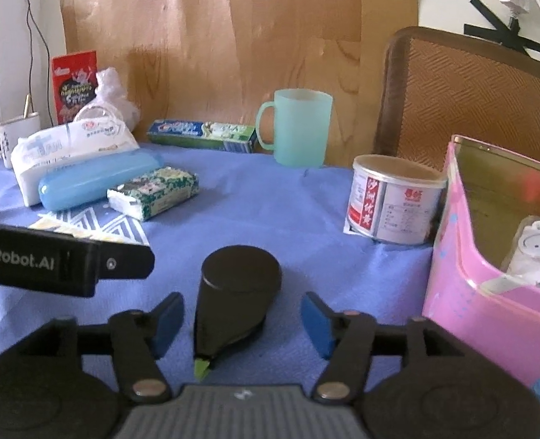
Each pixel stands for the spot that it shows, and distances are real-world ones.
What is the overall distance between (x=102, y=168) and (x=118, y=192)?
64mm

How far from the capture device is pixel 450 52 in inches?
13.77

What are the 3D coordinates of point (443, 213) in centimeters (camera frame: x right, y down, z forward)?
(13.9, -0.5, 22.1)

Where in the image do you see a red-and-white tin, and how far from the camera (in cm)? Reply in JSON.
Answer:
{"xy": [396, 199], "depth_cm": 22.9}

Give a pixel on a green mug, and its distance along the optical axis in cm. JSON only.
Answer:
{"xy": [298, 132], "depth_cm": 41.0}

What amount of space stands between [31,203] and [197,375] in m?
0.289

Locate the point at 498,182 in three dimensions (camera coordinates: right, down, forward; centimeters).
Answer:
(29.7, -4.9, 32.1)

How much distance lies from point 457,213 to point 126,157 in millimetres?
330

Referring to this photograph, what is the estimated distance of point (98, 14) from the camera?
510 millimetres

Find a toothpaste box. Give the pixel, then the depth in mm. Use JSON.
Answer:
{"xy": [202, 134], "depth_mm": 494}

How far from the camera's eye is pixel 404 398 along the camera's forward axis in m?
0.051

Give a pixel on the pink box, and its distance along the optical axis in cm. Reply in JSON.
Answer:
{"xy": [500, 283], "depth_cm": 9.4}

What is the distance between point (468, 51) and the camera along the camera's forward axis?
1.107 ft

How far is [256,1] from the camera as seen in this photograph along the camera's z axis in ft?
1.407

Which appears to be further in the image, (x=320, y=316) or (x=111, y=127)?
(x=111, y=127)

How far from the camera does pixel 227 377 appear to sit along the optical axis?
5.12 inches

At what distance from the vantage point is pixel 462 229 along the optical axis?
129 millimetres

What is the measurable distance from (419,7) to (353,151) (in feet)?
0.877

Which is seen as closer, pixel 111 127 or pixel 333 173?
pixel 111 127

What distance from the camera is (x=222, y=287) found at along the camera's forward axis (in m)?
0.151

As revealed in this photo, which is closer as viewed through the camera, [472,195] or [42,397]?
[42,397]
